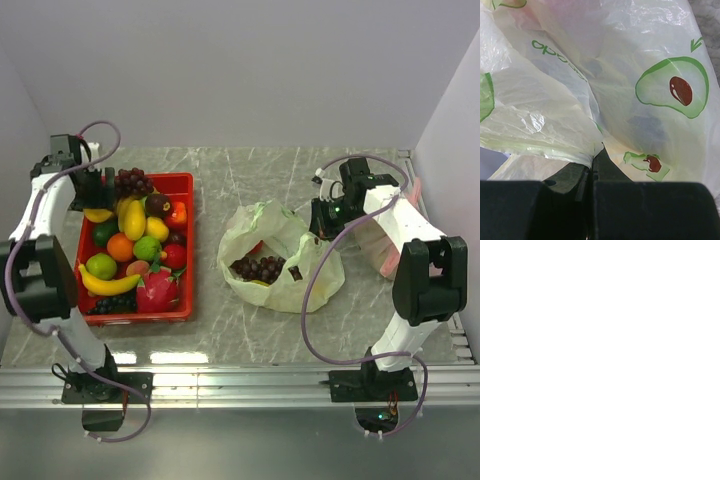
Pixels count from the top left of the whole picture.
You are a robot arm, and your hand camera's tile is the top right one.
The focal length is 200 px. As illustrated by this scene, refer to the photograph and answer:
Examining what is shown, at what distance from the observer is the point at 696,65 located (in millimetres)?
167

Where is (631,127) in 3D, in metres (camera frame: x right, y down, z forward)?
(0.035, 0.008, 0.226)

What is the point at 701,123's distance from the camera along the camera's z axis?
174 mm

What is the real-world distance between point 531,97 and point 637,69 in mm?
111

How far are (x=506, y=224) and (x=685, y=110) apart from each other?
0.182m

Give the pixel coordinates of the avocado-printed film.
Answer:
(640,74)

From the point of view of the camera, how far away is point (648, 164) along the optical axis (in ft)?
0.714

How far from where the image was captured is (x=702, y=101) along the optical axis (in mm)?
171

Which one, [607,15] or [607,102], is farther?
[607,102]

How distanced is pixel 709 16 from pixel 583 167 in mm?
159

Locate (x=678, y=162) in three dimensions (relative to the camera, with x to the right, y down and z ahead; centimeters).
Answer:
(7.9, 4.3, 20.4)

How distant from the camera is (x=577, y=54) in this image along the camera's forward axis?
21.6 cm

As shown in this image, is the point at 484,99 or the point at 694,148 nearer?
the point at 484,99

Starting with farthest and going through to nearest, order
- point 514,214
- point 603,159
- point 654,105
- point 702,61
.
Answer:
1. point 654,105
2. point 702,61
3. point 603,159
4. point 514,214

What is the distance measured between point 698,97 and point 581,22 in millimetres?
133

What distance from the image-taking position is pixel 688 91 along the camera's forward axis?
0.584 feet

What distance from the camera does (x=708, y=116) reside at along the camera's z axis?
0.168 m

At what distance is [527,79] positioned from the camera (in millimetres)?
141
